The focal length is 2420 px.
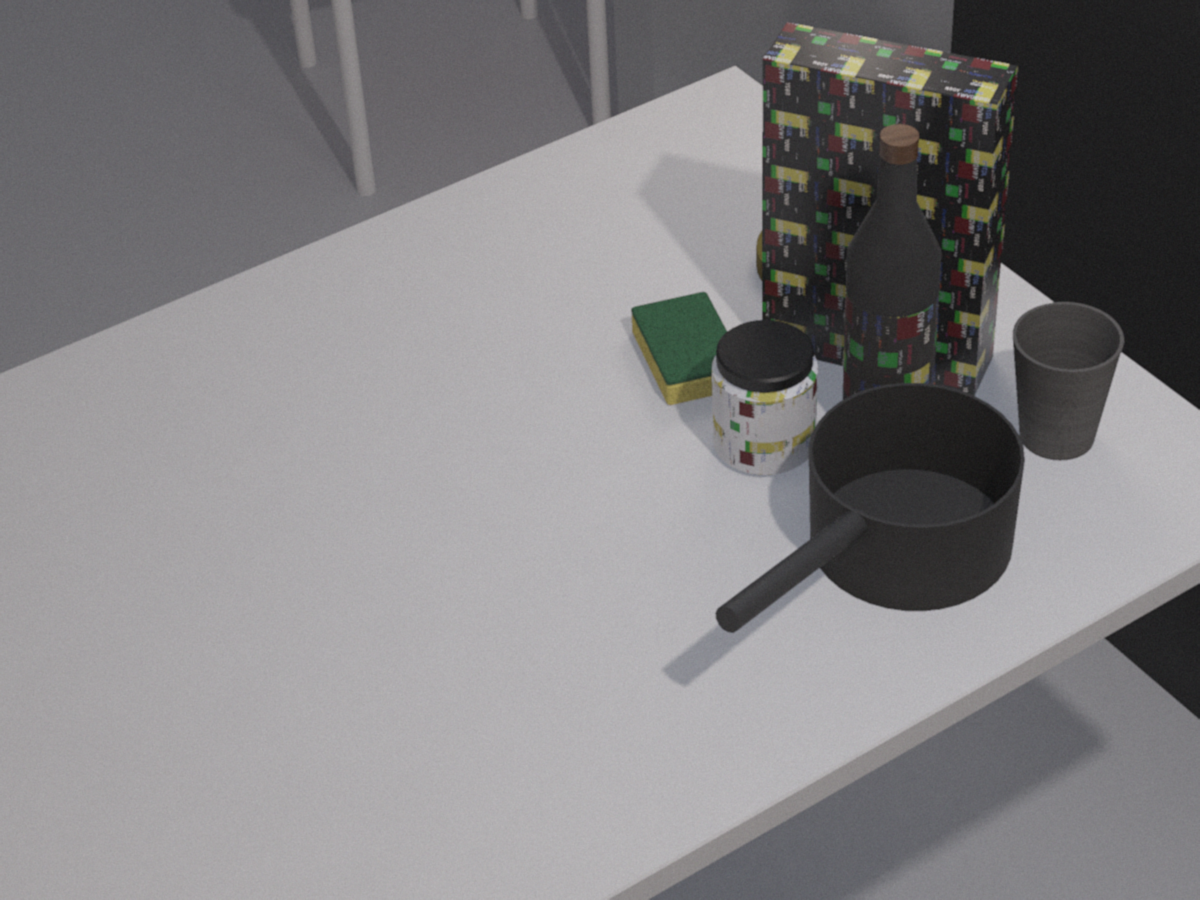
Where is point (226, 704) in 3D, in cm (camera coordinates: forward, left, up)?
(187.3, 28.9, -19.7)

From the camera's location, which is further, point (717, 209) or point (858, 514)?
point (717, 209)

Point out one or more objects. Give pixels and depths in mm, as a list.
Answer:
- pot (905,480): 2021 mm
- bottle (892,278): 1926 mm

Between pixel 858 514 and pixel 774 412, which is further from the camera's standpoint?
pixel 774 412

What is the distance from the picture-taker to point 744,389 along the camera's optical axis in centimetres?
197.8

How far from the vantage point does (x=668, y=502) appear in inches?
79.52

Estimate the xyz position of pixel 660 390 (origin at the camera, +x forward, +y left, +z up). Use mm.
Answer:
(2122, -53, 52)

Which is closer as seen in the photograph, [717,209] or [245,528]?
[245,528]

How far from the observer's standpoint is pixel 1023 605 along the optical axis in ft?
6.28

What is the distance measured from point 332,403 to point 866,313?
19.26 inches

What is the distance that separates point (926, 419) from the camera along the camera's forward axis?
199.3cm

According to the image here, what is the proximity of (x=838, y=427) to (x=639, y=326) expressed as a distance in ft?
0.84

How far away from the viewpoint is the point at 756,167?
2.37 meters

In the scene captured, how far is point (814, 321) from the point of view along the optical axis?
2.12 meters

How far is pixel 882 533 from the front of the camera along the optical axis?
73.33 inches

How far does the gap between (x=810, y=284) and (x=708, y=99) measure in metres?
0.43

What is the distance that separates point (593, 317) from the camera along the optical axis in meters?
2.21

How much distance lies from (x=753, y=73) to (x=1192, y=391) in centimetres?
125.7
